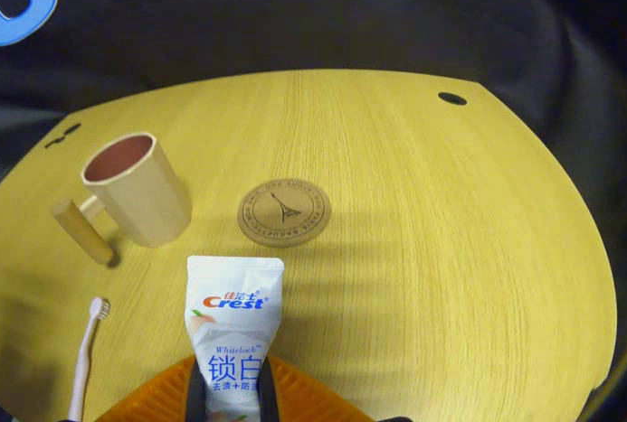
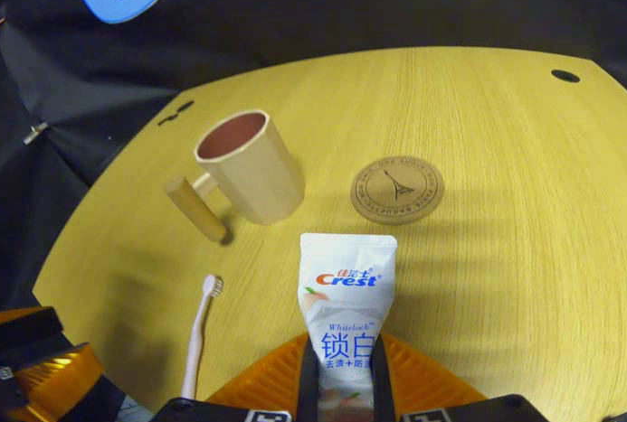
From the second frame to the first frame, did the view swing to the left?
no
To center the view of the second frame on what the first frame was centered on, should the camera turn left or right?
right
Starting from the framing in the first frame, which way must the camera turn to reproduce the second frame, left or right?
left
